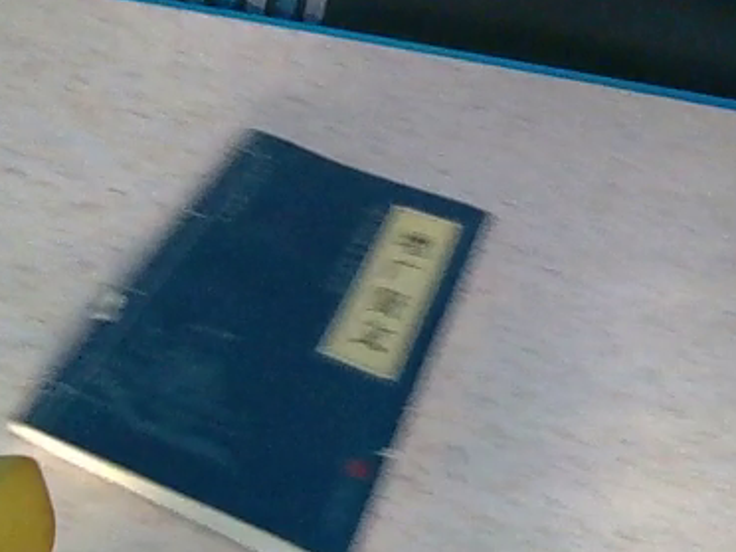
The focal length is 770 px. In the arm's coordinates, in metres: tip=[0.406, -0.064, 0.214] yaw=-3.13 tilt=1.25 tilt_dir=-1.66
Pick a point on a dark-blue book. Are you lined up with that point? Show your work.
Dark-blue book: at (266, 343)
Going straight down, the gripper lands: below the picture
Gap right in the picture ≈ -0.014 m
Gap up in the picture ≈ 0.141 m
Picture right, in the arm's axes = (cos(yaw), sin(yaw)) = (cos(-3.13), sin(-3.13)) = (-1.000, -0.012)
Picture up, in the arm's axes = (-sin(yaw), cos(yaw)) = (0.012, -1.000)
Move = gap right × picture right + gap up × picture up = -0.014 × (-1.000, -0.012) + 0.141 × (0.012, -1.000) = (0.016, -0.141) m
Goal = tip + move = (0.406, -0.064) + (0.016, -0.141) = (0.422, -0.205) m
Length of the move = √(0.016² + (-0.141)²) = 0.142 m
Lined up (within 0.02 m)? 0.142 ≥ 0.02, so no
